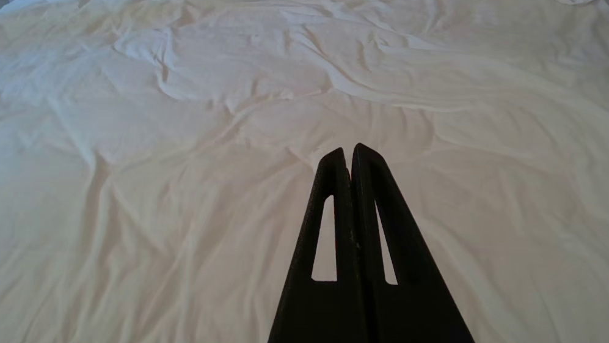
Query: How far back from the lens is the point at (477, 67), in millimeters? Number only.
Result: 700
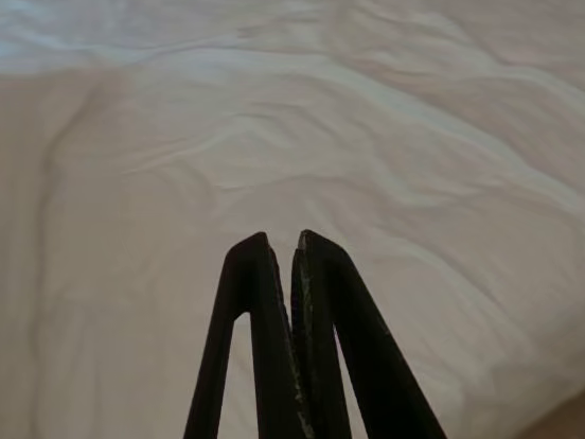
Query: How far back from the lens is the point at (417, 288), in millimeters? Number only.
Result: 704
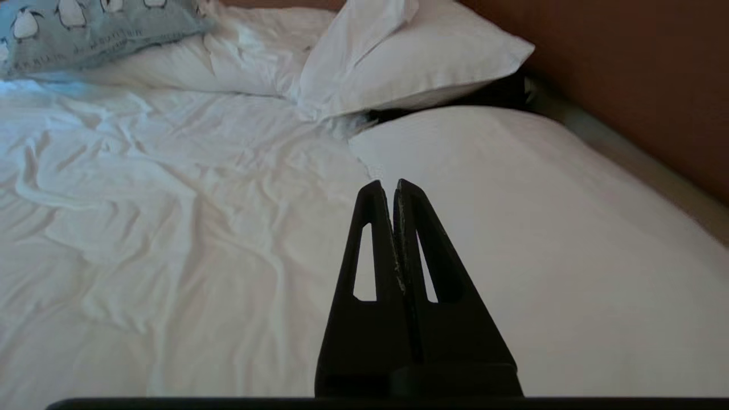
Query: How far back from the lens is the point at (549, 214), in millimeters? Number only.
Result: 368
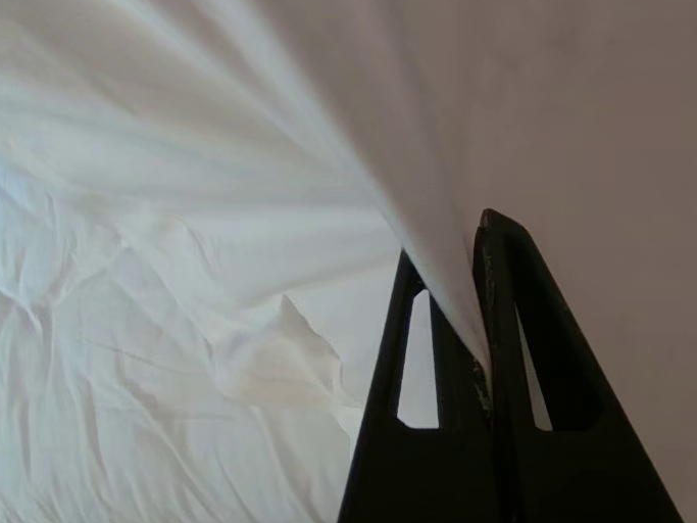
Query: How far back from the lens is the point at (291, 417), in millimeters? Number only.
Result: 587
